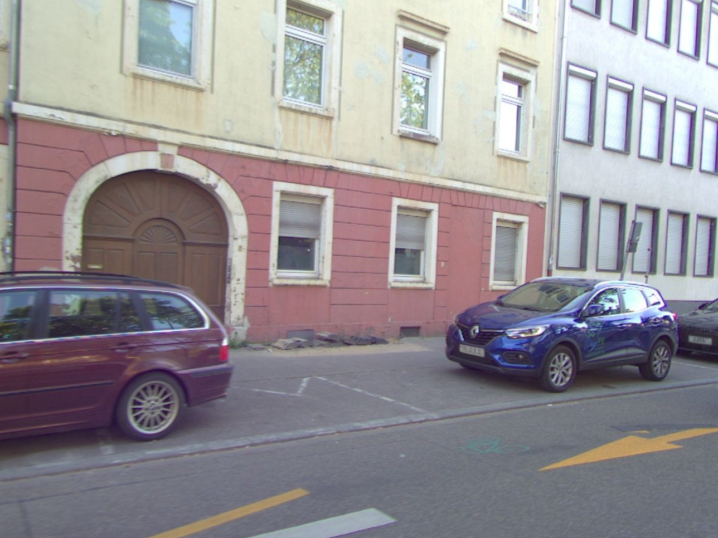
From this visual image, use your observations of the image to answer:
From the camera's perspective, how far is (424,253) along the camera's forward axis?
13096 millimetres

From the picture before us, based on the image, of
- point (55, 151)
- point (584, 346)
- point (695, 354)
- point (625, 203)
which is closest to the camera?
point (55, 151)

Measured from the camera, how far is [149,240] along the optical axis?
9.12 metres

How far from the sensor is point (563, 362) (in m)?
8.42

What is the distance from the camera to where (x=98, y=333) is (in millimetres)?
4560

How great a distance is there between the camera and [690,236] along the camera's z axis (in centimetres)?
2042

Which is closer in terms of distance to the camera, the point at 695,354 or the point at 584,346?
the point at 584,346

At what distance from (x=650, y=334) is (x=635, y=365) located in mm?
571

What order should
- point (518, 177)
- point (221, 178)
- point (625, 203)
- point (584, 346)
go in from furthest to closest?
point (625, 203) > point (518, 177) > point (221, 178) > point (584, 346)

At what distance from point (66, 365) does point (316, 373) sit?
4240 mm

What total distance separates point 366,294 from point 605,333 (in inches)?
184

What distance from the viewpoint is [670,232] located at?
1989 cm

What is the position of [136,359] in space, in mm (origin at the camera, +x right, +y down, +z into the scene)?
(-1998, 783, 4726)

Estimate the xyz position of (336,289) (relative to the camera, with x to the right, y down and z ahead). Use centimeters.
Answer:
(-48, 41, 1137)

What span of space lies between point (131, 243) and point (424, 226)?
6814 millimetres

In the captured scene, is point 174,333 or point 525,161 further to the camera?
point 525,161

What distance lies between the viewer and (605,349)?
356 inches

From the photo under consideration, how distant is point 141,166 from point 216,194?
55.5 inches

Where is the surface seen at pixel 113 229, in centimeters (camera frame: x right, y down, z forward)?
(-404, -63, 867)

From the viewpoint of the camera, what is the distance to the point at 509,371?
914 cm

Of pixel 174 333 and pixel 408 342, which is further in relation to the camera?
pixel 408 342

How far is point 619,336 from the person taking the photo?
916 cm

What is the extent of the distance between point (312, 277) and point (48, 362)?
6898 mm
